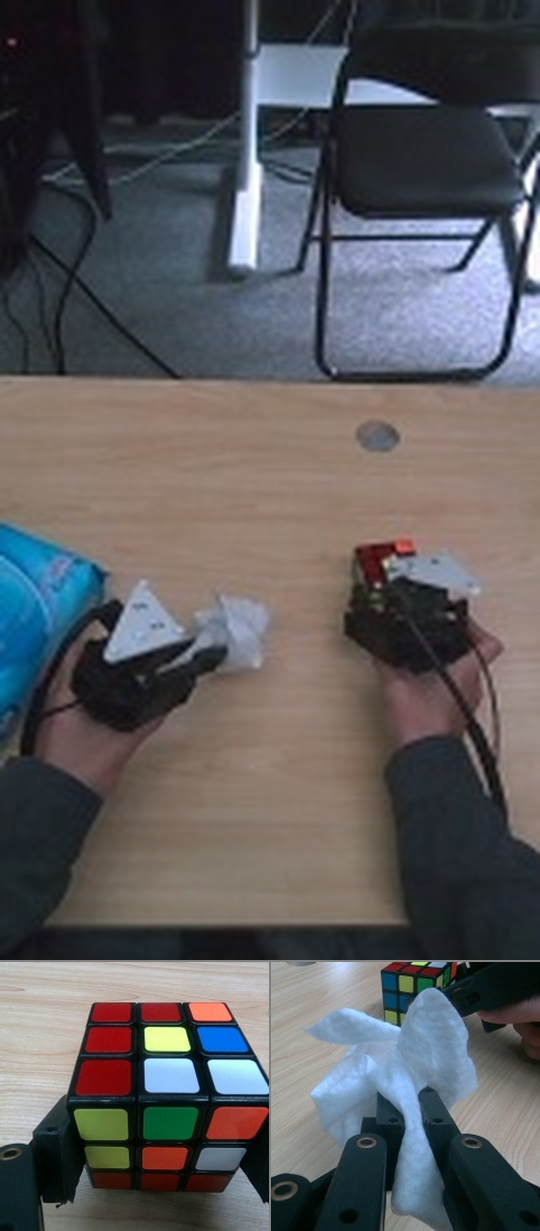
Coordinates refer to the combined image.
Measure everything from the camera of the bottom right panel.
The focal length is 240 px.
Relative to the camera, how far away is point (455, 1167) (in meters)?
0.071

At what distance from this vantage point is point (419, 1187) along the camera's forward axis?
0.259 ft

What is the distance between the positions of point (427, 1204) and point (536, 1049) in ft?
0.641

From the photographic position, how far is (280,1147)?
0.163m

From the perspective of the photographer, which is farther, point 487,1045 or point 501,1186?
point 487,1045

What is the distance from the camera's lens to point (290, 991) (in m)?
0.295

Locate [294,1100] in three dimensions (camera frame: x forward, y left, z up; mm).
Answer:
(189, 90, -3)

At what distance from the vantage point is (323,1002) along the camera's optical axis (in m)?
0.284

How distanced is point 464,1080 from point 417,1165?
1.79 inches

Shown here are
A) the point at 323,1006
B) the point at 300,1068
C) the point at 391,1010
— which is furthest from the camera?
the point at 323,1006

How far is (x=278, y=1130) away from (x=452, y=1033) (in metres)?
0.144

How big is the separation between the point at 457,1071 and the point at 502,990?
11.0cm

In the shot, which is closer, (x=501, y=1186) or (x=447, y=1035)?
(x=501, y=1186)

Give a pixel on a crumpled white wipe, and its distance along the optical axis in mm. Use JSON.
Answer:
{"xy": [397, 1074], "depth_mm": 100}

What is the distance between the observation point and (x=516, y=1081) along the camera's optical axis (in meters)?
0.229

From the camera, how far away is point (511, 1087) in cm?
22.4

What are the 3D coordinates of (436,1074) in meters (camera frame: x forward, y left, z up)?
(0.108, -0.013, 0.009)

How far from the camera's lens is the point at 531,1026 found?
21.4 cm

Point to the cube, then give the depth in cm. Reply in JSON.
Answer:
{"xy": [413, 988], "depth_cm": 22.5}
